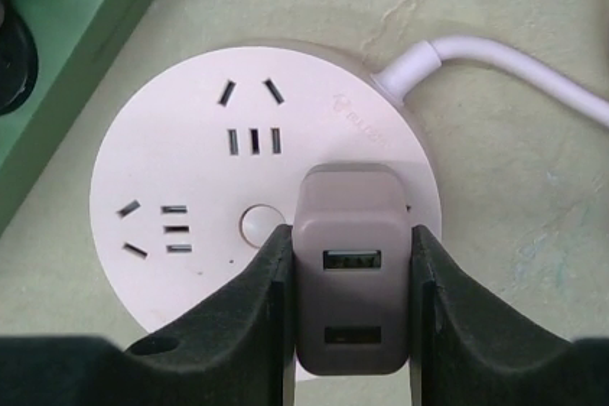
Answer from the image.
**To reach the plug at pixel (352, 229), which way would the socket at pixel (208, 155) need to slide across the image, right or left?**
Right

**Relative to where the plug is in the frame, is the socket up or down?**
Up

